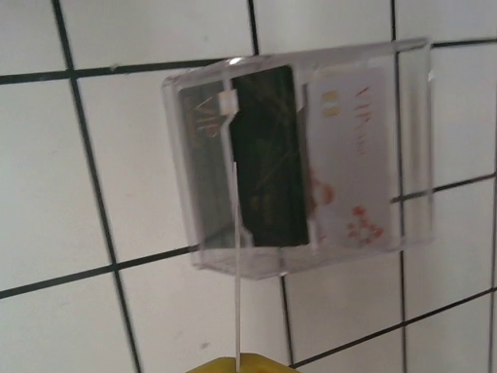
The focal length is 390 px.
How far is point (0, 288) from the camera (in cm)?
19.1
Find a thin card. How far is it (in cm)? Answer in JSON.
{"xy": [229, 241], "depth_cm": 20.6}
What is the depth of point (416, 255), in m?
0.290
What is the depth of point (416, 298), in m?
0.298
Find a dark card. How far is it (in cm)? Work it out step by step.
Position in the image: (269, 158)
Opposite edges: (257, 73), (277, 245)
Size in pixels = sqrt((277 - 257)^2 + (245 - 73)^2) = 173 px
Real size ≈ 8.4 cm
Distance = focal length * real size / size in pixels = 390 * 8.4 / 173 = 18.9 cm
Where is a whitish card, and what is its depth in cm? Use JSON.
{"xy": [355, 153], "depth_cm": 19.1}
